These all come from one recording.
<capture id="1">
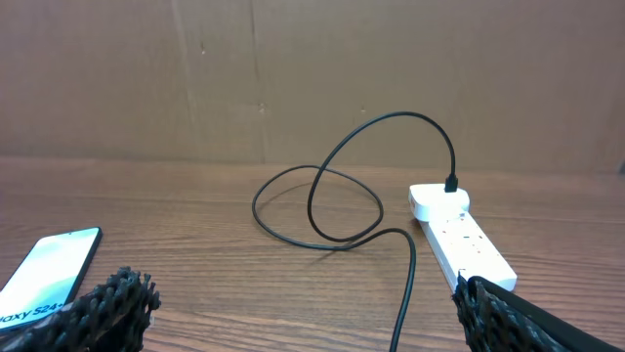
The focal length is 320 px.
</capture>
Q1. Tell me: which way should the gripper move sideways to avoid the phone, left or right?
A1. right

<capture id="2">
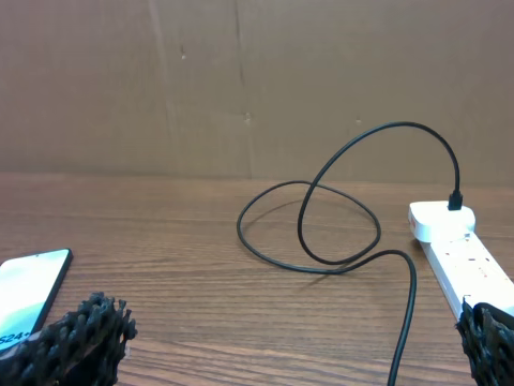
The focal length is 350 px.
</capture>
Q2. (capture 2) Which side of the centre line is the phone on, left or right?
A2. left

